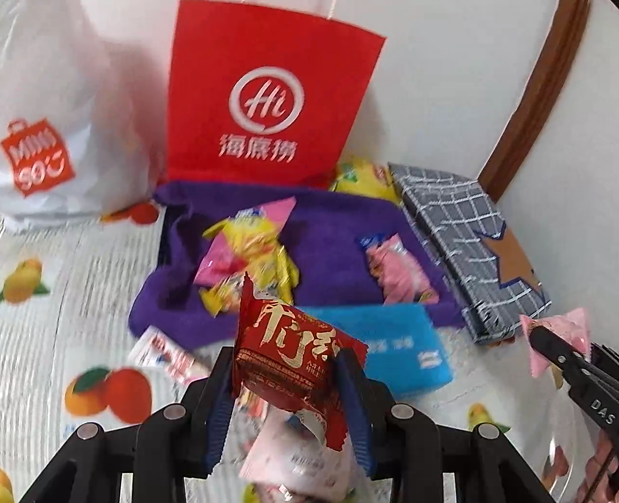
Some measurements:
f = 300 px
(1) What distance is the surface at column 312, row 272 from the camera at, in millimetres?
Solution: 342 millimetres
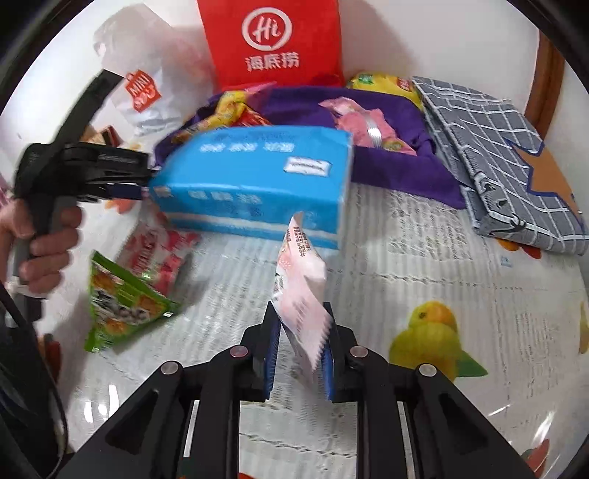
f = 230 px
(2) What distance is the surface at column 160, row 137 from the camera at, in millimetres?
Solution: 339 millimetres
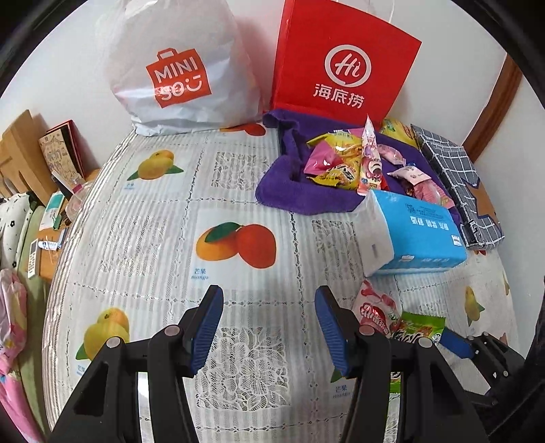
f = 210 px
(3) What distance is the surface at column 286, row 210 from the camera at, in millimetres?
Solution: 241 millimetres
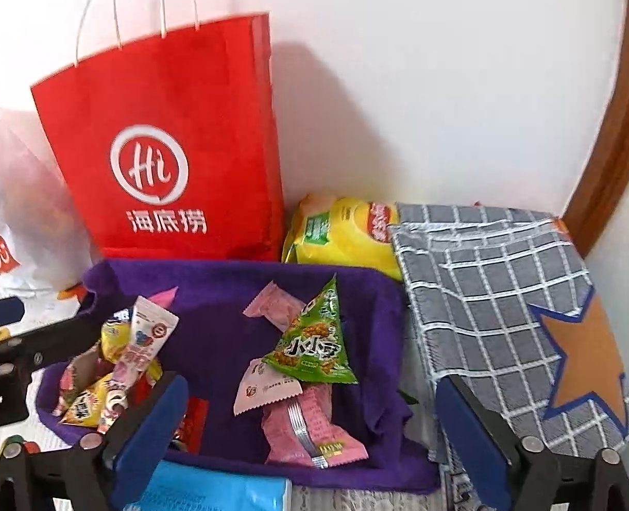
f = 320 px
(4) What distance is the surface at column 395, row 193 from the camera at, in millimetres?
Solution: 401 millimetres
